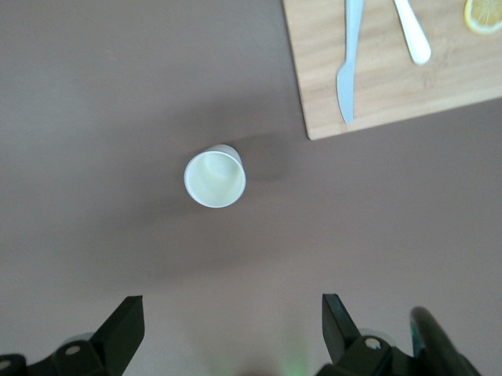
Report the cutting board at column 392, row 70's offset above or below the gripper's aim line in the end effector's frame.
up 7.4 inches
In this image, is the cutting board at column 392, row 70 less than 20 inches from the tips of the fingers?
yes
